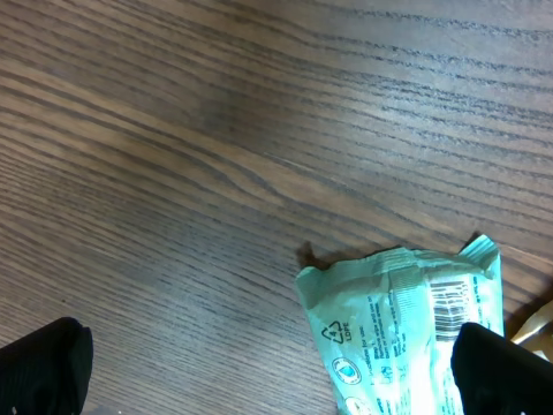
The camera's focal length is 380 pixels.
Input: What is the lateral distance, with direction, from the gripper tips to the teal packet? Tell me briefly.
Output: Best guess: 5.0 centimetres to the right.
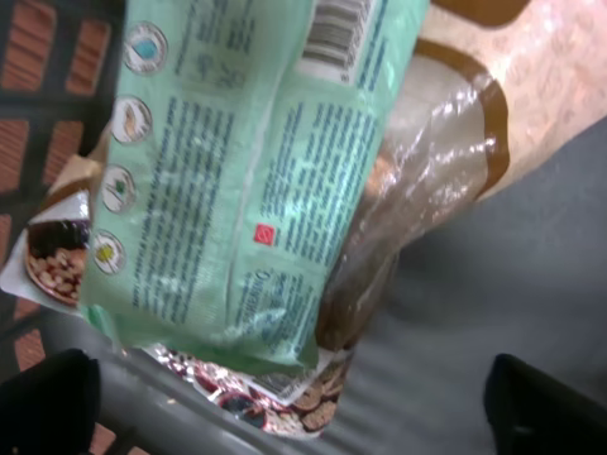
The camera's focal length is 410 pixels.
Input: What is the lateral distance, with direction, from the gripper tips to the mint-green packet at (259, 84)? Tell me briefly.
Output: Best guess: 0.5 centimetres to the left.
